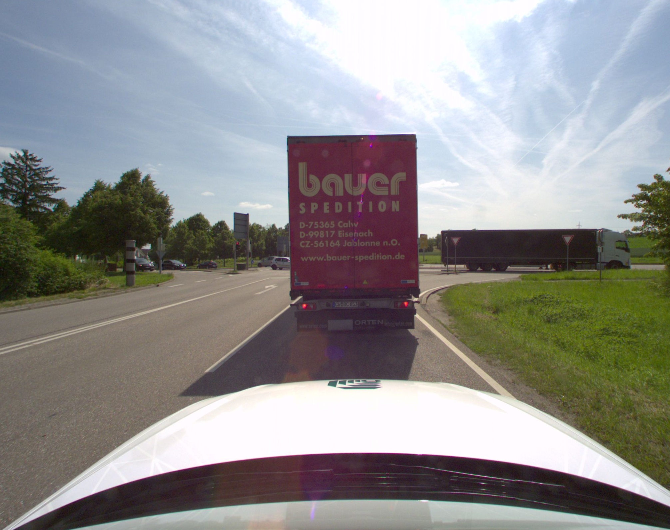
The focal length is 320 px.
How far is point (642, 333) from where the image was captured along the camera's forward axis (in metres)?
6.63

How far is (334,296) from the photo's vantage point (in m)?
8.63

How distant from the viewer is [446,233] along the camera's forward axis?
104 ft

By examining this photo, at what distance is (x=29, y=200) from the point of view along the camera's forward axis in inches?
1972

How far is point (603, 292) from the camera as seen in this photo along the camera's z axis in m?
12.8

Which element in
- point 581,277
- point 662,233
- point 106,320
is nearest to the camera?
point 106,320

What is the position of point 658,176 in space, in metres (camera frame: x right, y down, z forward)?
(11.00, -2.96, 10.39)

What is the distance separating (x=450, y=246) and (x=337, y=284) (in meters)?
27.8

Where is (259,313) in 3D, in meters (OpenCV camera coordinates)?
(-2.09, 1.33, 9.16)

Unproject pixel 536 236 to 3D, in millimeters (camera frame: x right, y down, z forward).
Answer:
(19012, -2658, 29430)

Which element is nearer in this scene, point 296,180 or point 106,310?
point 296,180

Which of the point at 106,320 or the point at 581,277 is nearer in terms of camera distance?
the point at 106,320

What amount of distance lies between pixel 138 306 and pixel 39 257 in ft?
34.3

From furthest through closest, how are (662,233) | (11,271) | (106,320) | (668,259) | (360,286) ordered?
(11,271), (668,259), (662,233), (106,320), (360,286)

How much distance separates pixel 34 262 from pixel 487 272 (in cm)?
3035

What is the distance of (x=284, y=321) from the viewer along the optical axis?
784cm

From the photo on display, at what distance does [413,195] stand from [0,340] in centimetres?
852

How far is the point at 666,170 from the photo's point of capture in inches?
435

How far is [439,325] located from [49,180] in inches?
2604

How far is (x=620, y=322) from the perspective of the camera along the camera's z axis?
731cm

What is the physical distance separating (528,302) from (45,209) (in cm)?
6774

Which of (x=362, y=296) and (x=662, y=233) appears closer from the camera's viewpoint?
(x=362, y=296)

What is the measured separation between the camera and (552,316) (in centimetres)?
879
